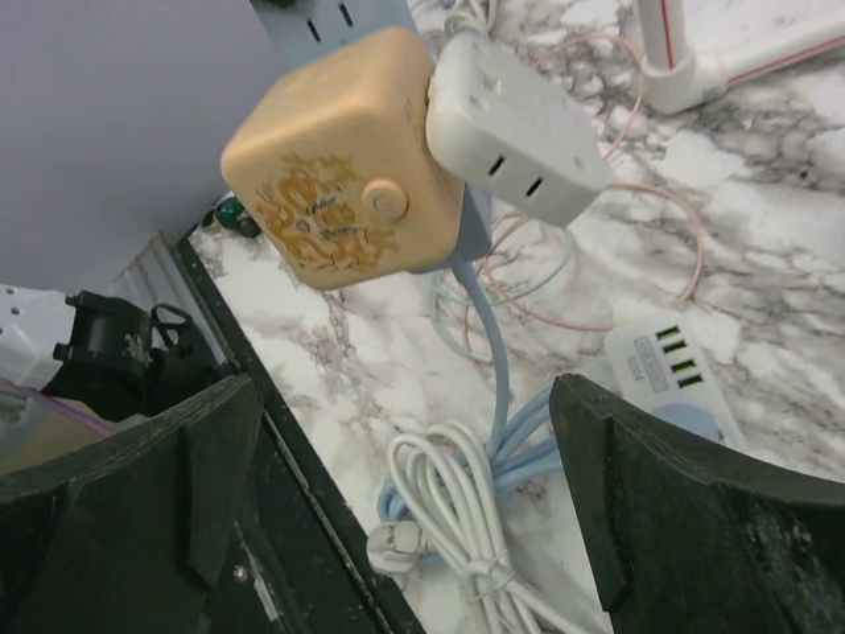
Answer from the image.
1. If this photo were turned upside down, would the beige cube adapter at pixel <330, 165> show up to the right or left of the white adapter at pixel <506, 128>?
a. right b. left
a.
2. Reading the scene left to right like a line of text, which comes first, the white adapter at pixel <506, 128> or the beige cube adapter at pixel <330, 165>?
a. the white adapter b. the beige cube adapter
b.
